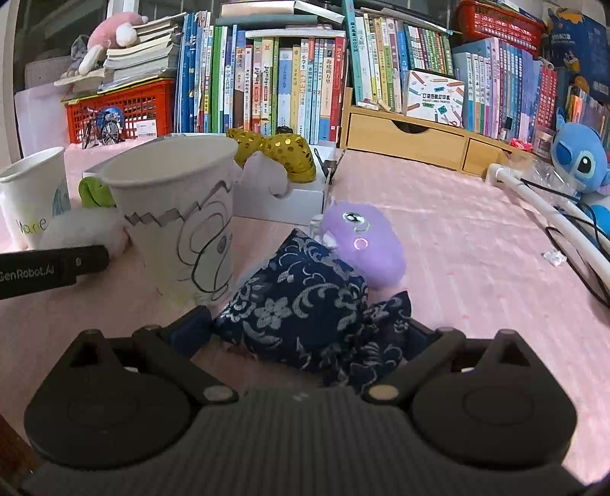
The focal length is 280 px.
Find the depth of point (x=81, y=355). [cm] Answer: The depth of point (x=81, y=355) is 6.1 centimetres.
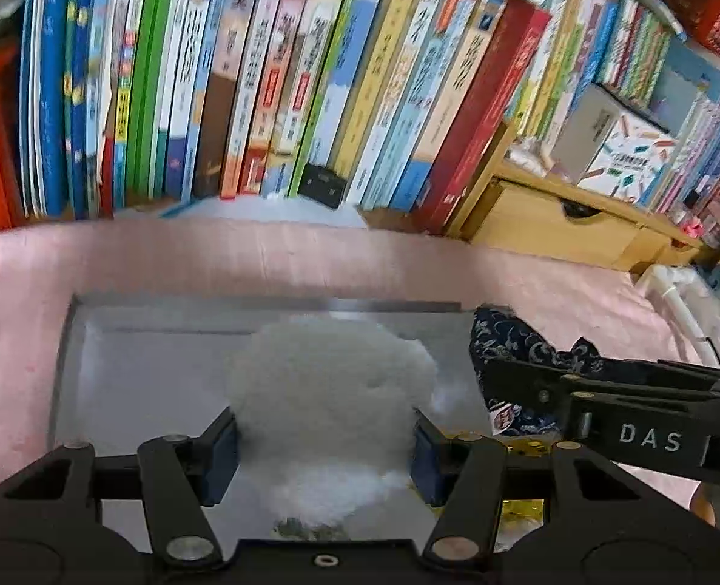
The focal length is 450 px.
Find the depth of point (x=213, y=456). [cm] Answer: The depth of point (x=213, y=456) is 9.9 centimetres.
